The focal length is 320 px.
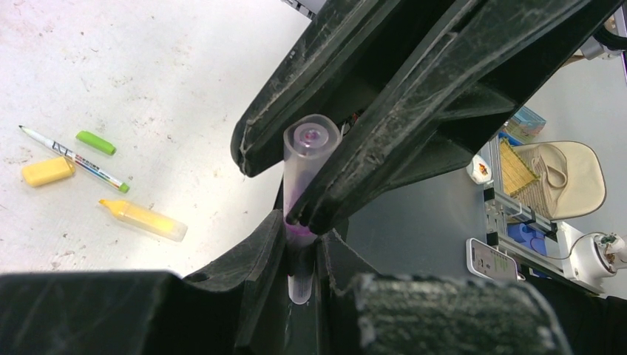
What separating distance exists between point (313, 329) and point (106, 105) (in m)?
0.416

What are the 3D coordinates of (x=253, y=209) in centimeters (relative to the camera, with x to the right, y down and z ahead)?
(-8.6, 4.2, 47.5)

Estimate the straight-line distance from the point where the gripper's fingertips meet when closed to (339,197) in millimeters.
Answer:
77

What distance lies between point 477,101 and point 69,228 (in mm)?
420

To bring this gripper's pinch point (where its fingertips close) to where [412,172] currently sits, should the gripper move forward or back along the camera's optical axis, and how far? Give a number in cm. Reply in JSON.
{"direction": "back", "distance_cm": 4.3}

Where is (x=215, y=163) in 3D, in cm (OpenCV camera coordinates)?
(-14.1, -2.6, 47.0)

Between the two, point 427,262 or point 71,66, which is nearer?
point 71,66

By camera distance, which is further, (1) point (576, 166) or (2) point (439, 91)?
(1) point (576, 166)

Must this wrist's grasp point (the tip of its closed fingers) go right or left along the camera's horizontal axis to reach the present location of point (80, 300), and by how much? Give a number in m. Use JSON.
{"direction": "left", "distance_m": 0.019}

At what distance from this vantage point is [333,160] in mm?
72

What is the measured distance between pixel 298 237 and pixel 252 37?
575 millimetres

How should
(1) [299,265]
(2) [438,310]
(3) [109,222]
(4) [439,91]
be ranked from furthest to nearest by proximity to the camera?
(3) [109,222] > (1) [299,265] > (4) [439,91] > (2) [438,310]

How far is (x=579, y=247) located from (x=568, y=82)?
228.2 centimetres

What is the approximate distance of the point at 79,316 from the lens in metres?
0.032

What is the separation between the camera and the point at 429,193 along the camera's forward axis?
692 millimetres

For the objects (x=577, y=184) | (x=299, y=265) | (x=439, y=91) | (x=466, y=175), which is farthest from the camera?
(x=577, y=184)

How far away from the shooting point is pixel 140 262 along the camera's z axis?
0.379 m

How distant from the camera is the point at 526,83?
10.3 centimetres

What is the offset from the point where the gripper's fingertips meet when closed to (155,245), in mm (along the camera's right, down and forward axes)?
(-188, 62, 244)

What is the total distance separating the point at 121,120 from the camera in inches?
16.72

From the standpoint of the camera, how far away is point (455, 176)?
0.760 metres

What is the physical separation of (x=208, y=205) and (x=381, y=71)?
0.383 meters

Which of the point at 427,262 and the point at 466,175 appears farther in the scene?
the point at 466,175

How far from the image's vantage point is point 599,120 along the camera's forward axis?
2.177 metres

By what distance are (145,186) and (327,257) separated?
389 mm

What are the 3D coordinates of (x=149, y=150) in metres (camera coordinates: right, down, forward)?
(-0.218, -0.042, 0.429)

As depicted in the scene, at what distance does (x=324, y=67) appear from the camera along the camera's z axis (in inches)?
2.97
